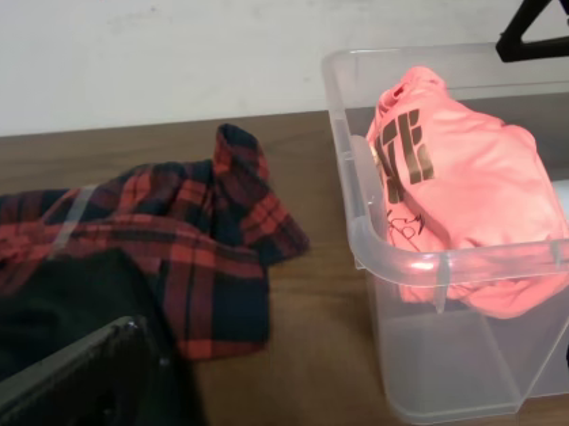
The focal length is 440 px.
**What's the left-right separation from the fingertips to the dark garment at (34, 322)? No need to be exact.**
Roughly 7 in to the left.

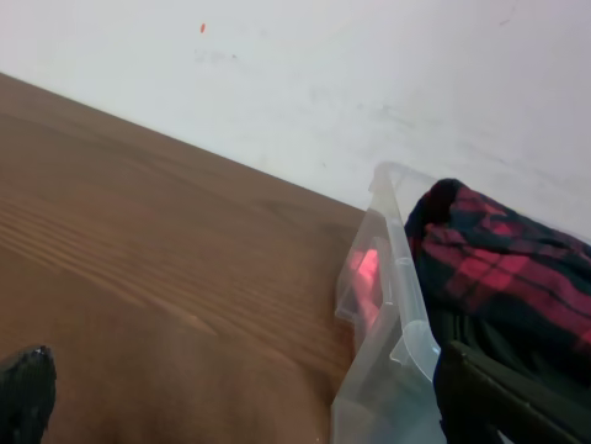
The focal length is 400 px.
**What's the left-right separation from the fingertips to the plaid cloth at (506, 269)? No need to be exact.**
Roughly 7 in to the right.

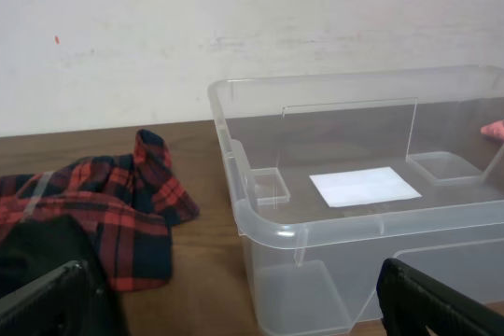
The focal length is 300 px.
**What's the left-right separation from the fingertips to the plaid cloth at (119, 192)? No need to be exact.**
Roughly 5 in to the left.

